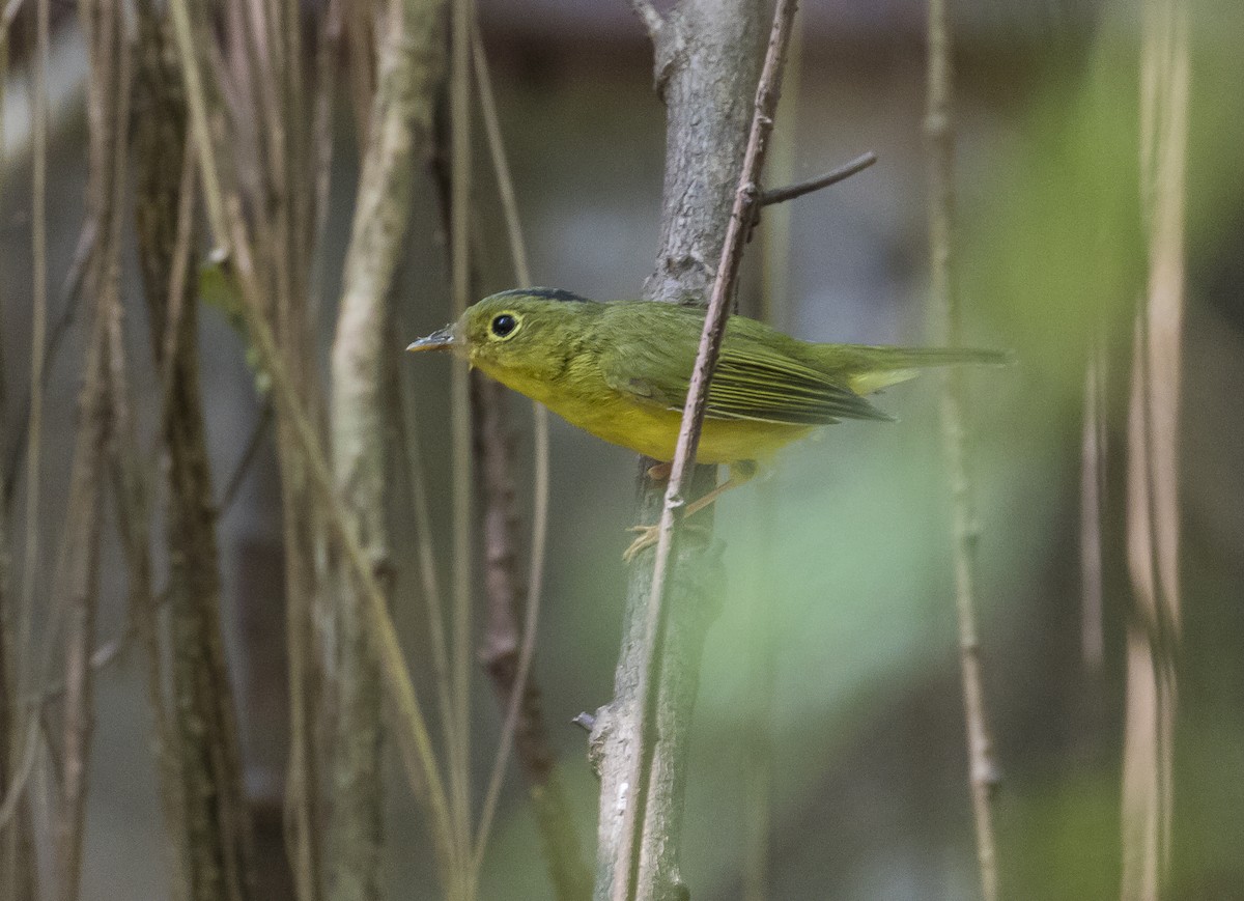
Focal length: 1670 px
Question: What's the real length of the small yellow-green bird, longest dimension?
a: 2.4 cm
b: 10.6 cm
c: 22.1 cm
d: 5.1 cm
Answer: b

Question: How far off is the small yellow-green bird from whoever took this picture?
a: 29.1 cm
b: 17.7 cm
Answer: a

